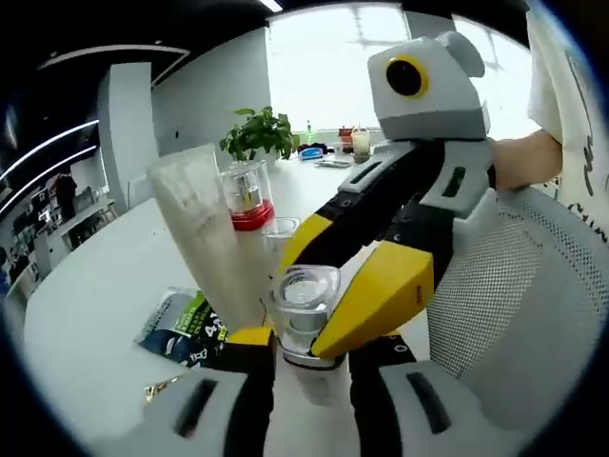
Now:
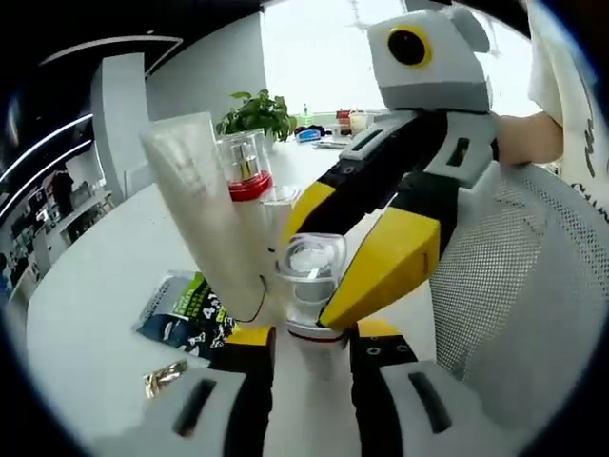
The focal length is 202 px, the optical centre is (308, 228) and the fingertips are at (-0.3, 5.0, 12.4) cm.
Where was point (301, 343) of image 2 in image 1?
[296, 370]
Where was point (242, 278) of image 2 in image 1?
[242, 302]
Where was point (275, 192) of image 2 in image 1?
[276, 224]
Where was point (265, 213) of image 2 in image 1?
[266, 241]
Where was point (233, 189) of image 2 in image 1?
[236, 219]
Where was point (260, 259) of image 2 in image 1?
[260, 284]
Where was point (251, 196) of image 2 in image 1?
[253, 227]
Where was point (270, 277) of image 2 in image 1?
[268, 304]
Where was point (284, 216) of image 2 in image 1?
[285, 245]
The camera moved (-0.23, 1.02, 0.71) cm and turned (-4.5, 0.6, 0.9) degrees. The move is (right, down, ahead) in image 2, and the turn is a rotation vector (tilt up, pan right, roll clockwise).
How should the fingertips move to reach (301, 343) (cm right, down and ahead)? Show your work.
Match in image 1: (296, 370)
Lens distortion: too large to triangulate
Estimated depth: about 9.8 cm
Right of the camera: about -0.4 cm
Down from the camera: about 6.3 cm
Offset = (right, down, depth) - fingertips = (-0.4, 6.3, 9.8) - (-0.3, 5.0, 12.4) = (-0.1, 1.3, -2.6) cm
Between the fingers? maybe
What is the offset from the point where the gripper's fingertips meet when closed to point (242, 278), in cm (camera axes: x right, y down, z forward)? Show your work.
Match in image 1: (242, 302)
Lens distortion: small
With the camera's turn undone = (242, 302) rotated by (4.5, -0.6, -0.9) degrees = (242, 286)
Shift in y = 286 - 278 = 8 px, too small to triangulate
Estimated depth: about 13.5 cm
Right of the camera: about -4.8 cm
Down from the camera: about 3.6 cm
Offset = (right, down, depth) - fingertips = (-4.8, 3.6, 13.5) - (-0.3, 5.0, 12.4) = (-4.5, -1.4, 1.1) cm
Between the fingers? maybe
